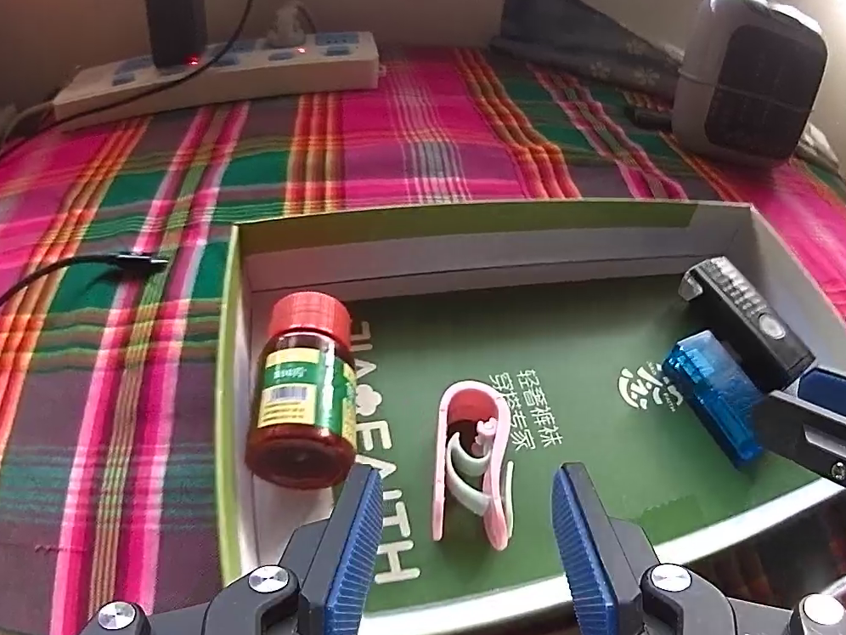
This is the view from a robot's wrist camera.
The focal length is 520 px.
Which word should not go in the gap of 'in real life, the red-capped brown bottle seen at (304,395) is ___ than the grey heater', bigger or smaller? bigger
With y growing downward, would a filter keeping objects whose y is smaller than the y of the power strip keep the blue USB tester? no
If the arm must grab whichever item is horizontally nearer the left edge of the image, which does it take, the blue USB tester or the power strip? the power strip
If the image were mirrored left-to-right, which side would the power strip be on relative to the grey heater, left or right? right
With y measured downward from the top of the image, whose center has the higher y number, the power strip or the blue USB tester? the blue USB tester
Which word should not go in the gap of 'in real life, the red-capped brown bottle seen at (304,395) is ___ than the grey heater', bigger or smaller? bigger
